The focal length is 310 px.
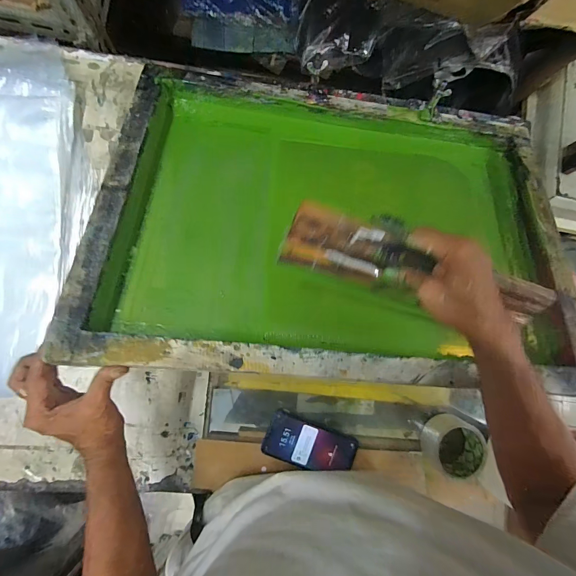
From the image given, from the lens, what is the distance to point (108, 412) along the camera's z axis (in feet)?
1.195

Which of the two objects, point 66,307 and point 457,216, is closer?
point 66,307

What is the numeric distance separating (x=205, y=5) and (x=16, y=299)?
0.701m

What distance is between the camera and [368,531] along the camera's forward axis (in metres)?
0.254

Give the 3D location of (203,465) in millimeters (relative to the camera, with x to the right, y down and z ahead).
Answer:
(-133, 284, 512)

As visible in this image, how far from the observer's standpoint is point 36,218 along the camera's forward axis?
514 mm

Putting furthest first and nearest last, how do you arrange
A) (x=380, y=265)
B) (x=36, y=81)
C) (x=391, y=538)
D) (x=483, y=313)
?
(x=36, y=81) > (x=380, y=265) > (x=483, y=313) > (x=391, y=538)

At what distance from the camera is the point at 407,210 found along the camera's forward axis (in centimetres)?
49.9

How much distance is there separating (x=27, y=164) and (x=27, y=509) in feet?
3.876

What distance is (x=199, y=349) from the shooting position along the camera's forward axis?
1.157 ft

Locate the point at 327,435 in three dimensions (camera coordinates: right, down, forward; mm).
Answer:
(69, 245, 520)

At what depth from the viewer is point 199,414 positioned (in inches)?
20.34

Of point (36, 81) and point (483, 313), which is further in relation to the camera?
point (36, 81)

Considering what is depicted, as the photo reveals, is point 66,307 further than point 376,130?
No

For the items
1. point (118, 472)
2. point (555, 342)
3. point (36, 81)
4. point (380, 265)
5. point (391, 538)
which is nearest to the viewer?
point (391, 538)

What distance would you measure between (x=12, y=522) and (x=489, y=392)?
1473mm

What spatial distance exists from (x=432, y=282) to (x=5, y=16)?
759 mm

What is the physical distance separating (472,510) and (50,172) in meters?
0.899

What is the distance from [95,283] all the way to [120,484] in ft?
0.767

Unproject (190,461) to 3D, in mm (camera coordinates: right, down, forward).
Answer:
(-152, 276, 512)

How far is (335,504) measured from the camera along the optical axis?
31.8 centimetres

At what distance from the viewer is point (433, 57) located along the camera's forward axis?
0.613 metres

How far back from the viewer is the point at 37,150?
0.500 m
